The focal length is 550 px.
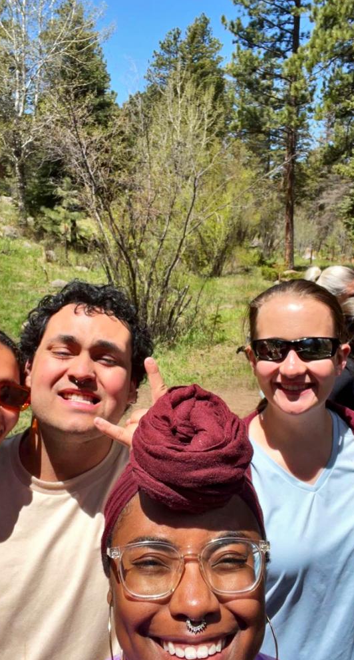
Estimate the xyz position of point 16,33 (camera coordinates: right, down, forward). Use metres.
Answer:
(-6.04, -11.13, 21.08)

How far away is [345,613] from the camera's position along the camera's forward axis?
5.03 ft

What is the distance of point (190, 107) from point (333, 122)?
37.9 feet

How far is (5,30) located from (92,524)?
76.9ft

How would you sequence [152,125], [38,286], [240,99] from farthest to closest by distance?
[240,99] > [38,286] > [152,125]

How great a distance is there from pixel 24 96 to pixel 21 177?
3.09 meters

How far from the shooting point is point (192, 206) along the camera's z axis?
31.7 ft

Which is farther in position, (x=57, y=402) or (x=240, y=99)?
(x=240, y=99)

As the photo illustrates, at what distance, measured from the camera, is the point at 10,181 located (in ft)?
80.3

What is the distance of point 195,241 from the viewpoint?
13.9 m

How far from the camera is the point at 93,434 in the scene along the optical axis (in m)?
1.46

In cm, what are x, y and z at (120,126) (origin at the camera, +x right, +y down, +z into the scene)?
(-98, -350, 956)

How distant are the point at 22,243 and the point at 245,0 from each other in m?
14.8

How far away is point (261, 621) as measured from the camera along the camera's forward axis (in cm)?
95

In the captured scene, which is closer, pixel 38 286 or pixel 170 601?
pixel 170 601

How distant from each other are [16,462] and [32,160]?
22934 millimetres

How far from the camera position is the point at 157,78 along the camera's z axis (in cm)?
1266

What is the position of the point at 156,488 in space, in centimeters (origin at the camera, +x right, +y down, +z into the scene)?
(-3, 27, 92)

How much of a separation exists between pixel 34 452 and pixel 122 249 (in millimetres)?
7830

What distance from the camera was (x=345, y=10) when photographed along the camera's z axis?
17.4 m

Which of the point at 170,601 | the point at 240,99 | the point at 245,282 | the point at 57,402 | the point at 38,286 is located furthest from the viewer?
the point at 240,99

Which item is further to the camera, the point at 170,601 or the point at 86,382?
the point at 86,382

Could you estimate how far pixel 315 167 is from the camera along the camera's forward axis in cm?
2726
